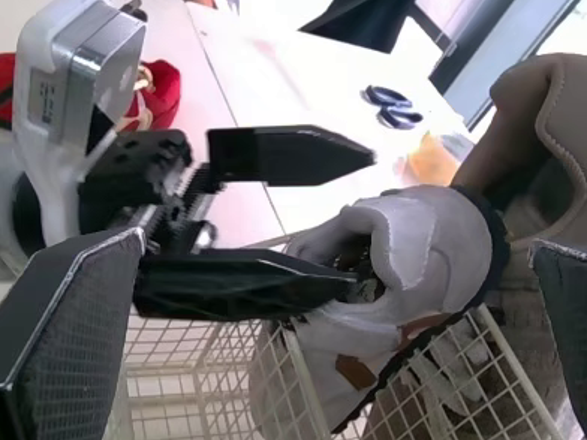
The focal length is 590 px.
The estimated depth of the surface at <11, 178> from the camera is two hundred twenty-three millimetres.
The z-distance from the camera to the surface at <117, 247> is ninety-one millimetres.
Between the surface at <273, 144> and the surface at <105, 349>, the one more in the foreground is the surface at <105, 349>.
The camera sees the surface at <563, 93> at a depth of two hundred seven millimetres.
